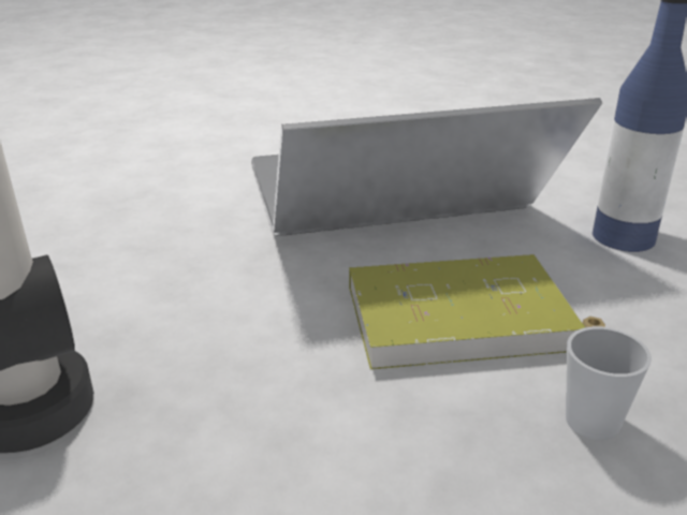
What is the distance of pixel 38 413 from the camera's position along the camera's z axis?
0.601 m

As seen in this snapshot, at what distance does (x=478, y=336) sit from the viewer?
701mm

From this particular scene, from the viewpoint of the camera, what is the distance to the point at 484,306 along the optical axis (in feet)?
2.443

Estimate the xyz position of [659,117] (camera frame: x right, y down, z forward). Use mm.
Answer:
(344, -152, 805)

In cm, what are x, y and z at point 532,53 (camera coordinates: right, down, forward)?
(42.2, -45.6, 164.8)

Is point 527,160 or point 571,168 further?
point 571,168

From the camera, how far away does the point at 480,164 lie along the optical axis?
86.6 cm

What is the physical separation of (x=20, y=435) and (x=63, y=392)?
0.046 m

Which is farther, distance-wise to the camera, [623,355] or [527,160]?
[527,160]

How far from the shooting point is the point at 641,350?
608 mm

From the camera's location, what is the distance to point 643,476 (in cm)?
58.7

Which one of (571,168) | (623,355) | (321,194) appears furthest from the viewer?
(571,168)

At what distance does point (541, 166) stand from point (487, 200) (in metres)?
0.084

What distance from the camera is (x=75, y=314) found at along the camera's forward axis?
780mm

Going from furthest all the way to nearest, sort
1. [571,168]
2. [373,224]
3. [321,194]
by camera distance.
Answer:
[571,168]
[373,224]
[321,194]

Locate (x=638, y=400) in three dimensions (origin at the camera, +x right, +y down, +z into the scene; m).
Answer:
(0.264, 0.129, 0.664)

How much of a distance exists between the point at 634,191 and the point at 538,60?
82.7 cm

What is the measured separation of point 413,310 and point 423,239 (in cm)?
19.7

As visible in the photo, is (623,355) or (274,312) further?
(274,312)

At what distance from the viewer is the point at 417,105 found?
4.421 ft

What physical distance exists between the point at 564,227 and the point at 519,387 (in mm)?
331

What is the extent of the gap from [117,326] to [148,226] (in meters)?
0.217

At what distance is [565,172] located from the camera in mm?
1093
